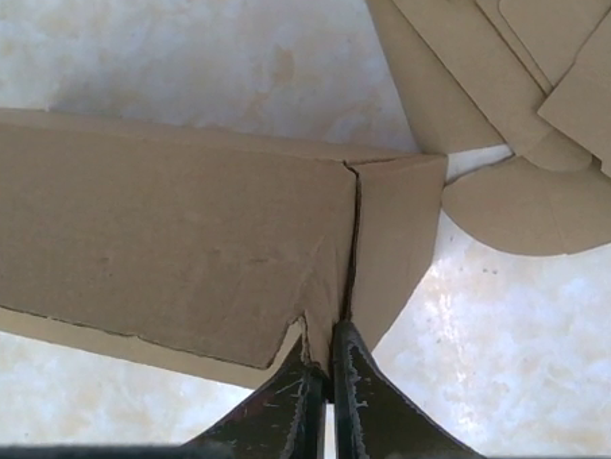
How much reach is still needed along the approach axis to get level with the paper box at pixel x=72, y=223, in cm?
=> The paper box at pixel x=72, y=223 is 2.6 cm ahead.
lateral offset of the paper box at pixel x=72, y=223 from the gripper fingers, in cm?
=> 6.9 cm to the left, roughly.
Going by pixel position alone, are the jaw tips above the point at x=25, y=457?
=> Yes.
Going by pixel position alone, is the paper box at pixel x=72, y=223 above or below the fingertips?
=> In the 2D image, the paper box at pixel x=72, y=223 is above the fingertips.
